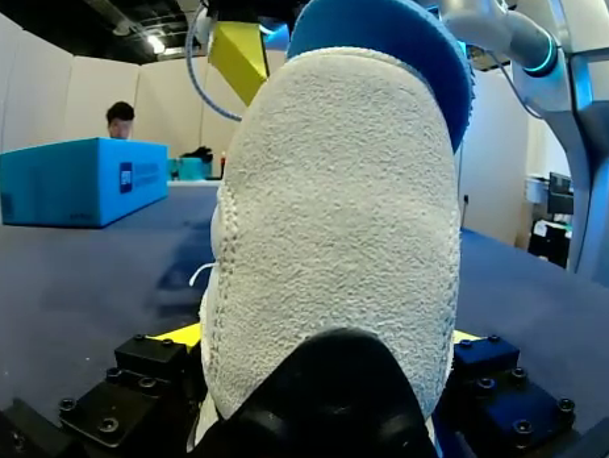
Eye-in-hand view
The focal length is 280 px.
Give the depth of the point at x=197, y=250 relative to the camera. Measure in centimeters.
30.4 cm
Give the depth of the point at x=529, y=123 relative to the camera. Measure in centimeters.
202.2 cm
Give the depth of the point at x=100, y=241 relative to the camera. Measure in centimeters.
29.7 cm
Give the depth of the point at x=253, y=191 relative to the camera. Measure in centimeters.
6.0 cm
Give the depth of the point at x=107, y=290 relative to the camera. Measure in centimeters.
18.6 cm
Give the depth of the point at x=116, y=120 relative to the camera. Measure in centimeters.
137.6 cm
